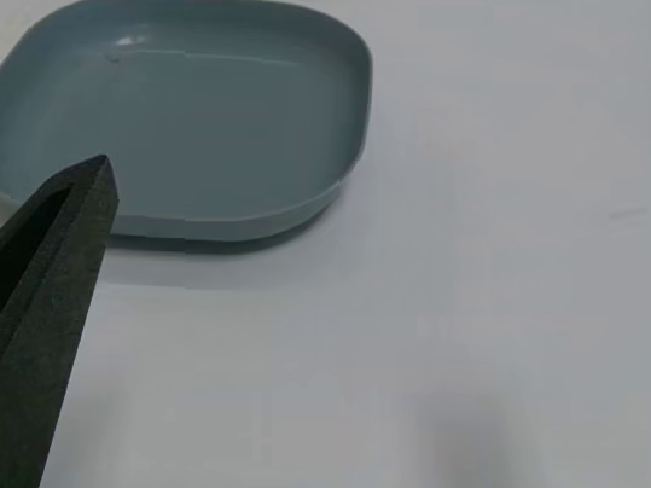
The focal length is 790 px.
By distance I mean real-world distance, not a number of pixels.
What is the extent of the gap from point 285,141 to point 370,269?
6.4 cm

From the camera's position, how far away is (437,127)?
11.97 inches

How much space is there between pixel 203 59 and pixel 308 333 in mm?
142

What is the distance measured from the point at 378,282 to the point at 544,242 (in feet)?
0.197

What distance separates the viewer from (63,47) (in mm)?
309

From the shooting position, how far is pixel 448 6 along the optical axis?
37.4cm

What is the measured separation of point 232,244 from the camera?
256 mm

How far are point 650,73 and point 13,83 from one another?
0.263m

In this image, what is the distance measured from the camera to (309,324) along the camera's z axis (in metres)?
0.234

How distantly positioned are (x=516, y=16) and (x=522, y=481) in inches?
9.53

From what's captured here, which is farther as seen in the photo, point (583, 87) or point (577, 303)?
point (583, 87)

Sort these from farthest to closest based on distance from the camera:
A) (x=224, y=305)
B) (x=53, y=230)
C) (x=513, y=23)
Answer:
(x=513, y=23) → (x=224, y=305) → (x=53, y=230)

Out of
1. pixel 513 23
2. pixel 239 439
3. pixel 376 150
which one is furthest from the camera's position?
pixel 513 23

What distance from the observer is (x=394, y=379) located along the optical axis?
0.221m

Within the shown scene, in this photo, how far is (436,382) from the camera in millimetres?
222

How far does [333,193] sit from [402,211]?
3.4 cm

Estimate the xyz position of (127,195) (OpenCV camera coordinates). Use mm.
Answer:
(-66, -17, 264)

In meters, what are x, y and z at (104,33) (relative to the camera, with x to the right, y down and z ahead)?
(-0.090, -0.086, 0.319)

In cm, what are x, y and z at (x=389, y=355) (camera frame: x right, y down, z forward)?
(1.9, 3.2, 22.7)

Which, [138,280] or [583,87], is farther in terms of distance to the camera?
[583,87]

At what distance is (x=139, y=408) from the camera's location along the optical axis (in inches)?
8.36

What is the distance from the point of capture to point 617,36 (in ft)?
1.180

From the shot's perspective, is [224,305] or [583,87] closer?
[224,305]
